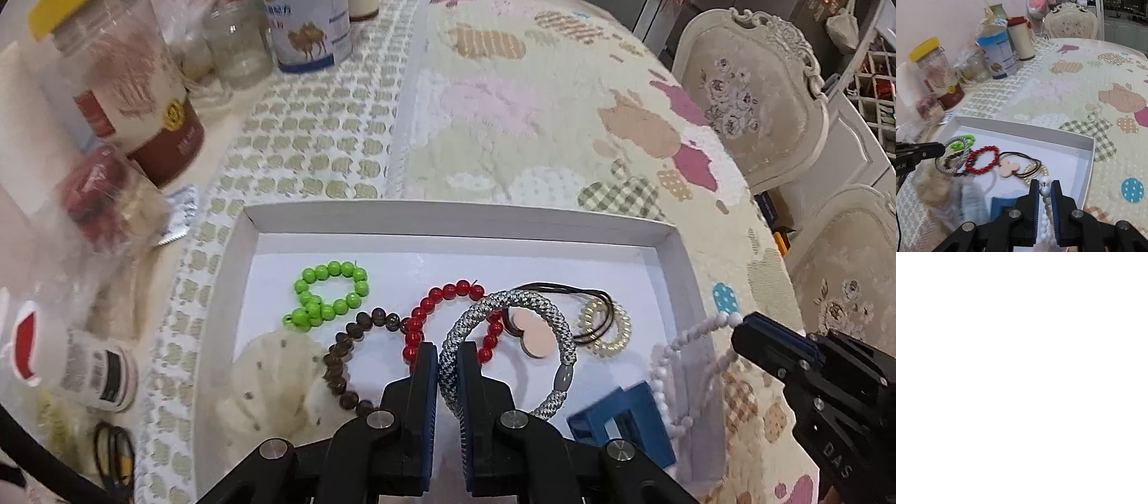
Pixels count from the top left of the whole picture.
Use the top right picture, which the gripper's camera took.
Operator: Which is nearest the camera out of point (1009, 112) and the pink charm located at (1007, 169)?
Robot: The pink charm located at (1007, 169)
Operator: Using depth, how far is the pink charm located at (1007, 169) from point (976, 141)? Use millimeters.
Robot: 116 millimeters
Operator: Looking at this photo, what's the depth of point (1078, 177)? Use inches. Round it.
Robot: 8 inches
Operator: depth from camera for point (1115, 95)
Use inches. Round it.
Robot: 12 inches
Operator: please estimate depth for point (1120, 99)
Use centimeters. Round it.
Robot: 30 centimeters
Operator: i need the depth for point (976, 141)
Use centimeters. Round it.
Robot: 32 centimeters
